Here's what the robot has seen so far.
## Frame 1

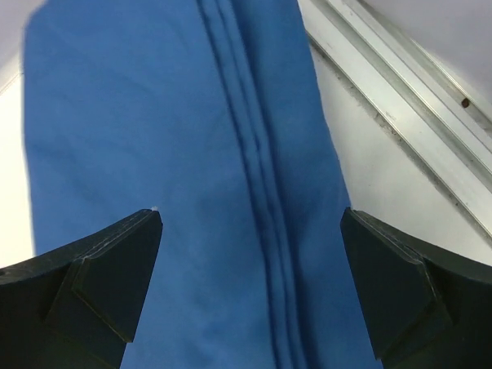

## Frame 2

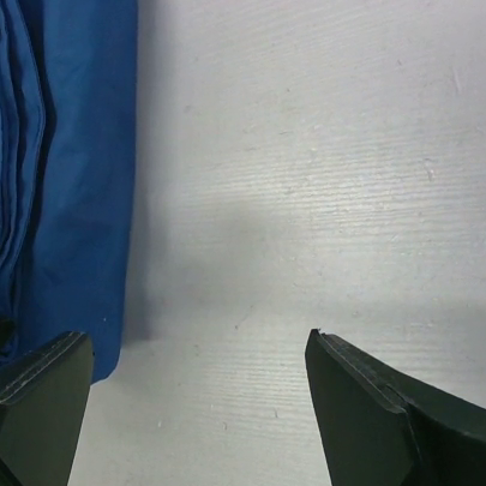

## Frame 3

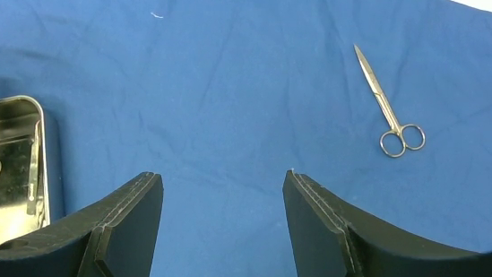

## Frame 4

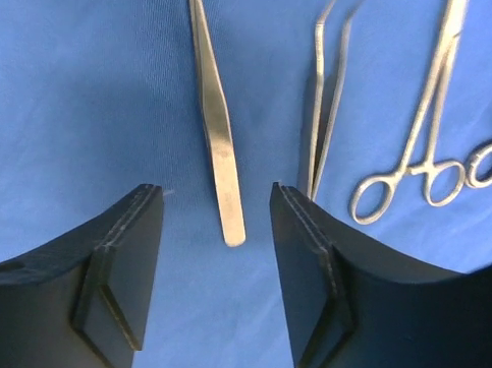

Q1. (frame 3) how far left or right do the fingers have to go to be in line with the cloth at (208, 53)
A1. 15 millimeters left.

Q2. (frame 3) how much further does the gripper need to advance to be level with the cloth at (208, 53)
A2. 265 millimeters in the pointing direction.

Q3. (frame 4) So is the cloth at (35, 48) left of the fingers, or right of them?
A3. Should be left.

